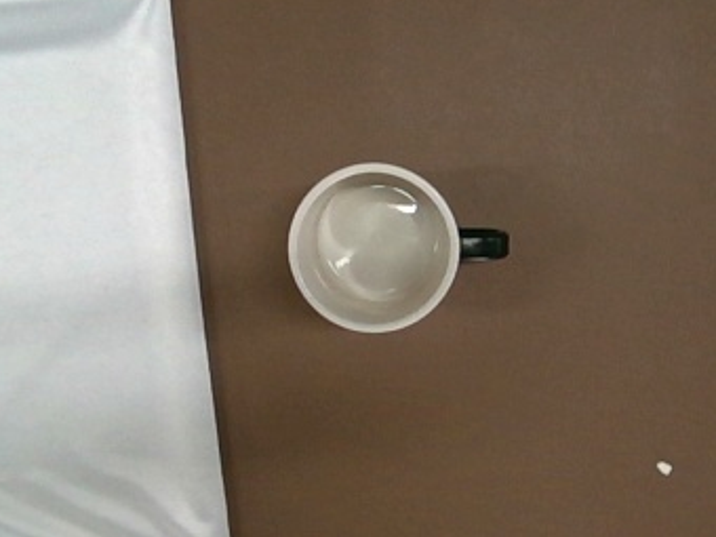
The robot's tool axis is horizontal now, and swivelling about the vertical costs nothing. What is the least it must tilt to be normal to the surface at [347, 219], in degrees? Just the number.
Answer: 84
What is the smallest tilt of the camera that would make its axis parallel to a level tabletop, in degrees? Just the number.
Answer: 83
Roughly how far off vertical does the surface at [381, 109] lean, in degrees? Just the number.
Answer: 90
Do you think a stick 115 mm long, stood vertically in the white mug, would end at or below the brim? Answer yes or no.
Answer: No.
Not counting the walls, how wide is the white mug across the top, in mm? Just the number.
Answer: 87
